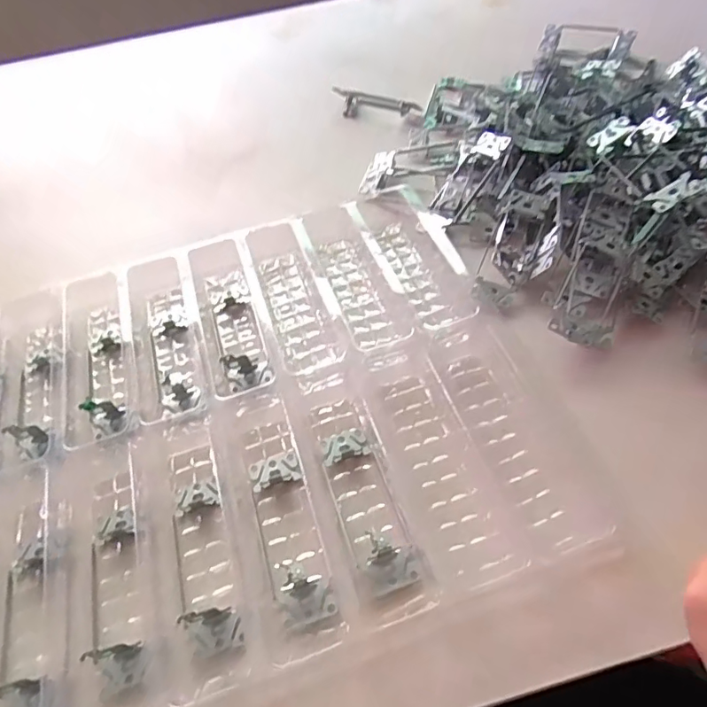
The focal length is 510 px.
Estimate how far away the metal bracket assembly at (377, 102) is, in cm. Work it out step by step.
Endpoints: (334, 93), (423, 109)
Physical span ≈ 10.5 cm
Span in the image = √((423 - 334)² + (109 - 93)²) = 90 px
Depth = focal length · physical span / span in the image = 510 · 10.5 / 90 = 59.5 cm
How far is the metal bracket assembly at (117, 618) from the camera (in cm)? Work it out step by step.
Endpoints: (106, 518), (120, 696)
Physical span ≈ 10.5 cm
Span in the image = √((120 - 106)² + (696 - 518)²) = 179 px
Depth = focal length · physical span / span in the image = 510 · 10.5 / 179 = 29.9 cm
